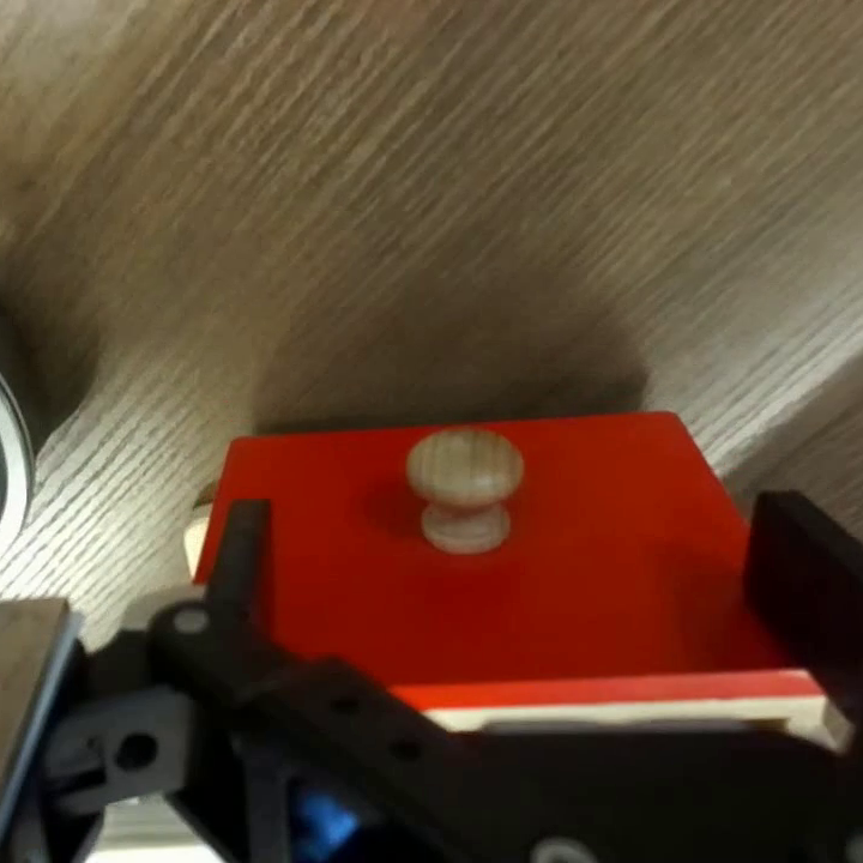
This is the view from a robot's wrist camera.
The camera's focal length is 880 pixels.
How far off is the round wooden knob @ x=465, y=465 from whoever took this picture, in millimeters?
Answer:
In camera coordinates, the round wooden knob @ x=465, y=465 has a depth of 186 mm.
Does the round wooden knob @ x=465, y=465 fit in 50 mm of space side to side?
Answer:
yes
